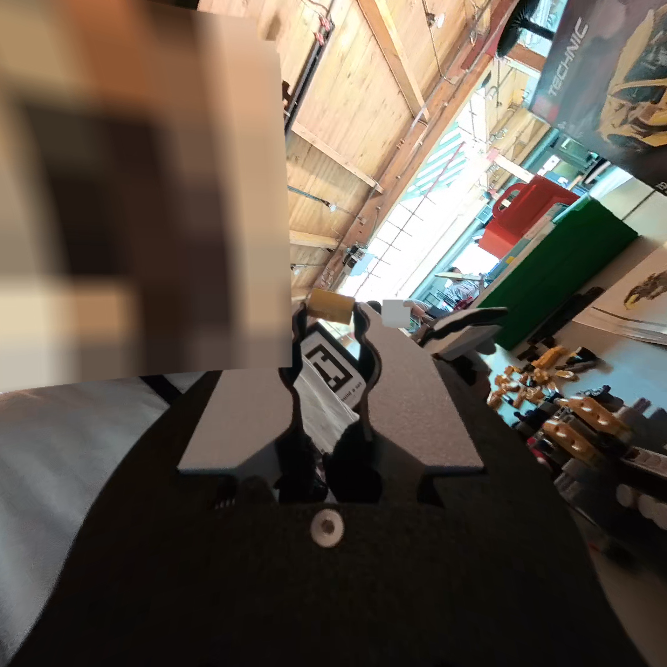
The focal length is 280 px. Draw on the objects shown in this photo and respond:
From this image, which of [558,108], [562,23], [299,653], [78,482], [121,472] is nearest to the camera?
[299,653]

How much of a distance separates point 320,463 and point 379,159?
18.404 feet

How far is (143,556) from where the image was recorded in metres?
0.046

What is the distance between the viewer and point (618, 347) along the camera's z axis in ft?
0.867

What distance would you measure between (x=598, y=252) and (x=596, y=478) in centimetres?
51.9

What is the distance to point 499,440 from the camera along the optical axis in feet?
0.226

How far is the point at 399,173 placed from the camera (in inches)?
195.80

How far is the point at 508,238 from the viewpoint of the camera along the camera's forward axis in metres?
1.301

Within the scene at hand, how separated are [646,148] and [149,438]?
592 mm

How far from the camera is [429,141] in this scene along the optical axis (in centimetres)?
466.6

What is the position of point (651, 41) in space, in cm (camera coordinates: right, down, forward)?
(29.9, -27.5, 26.6)

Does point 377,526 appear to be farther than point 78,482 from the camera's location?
No

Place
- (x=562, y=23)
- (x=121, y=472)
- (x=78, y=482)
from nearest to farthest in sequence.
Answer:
(x=121, y=472) < (x=78, y=482) < (x=562, y=23)

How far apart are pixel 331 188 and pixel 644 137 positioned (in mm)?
4629

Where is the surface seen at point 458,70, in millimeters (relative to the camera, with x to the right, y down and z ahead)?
(1973, -4162, 4460)

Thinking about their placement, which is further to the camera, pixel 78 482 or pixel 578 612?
pixel 78 482

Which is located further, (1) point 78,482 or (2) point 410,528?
(1) point 78,482

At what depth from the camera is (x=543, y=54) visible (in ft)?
14.500

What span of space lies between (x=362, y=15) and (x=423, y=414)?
14.090ft

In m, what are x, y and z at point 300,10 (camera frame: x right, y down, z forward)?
(-0.283, -2.766, 2.414)

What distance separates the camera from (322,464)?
0.780 feet

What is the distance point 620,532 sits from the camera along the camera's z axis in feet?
0.418

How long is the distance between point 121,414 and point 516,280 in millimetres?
615
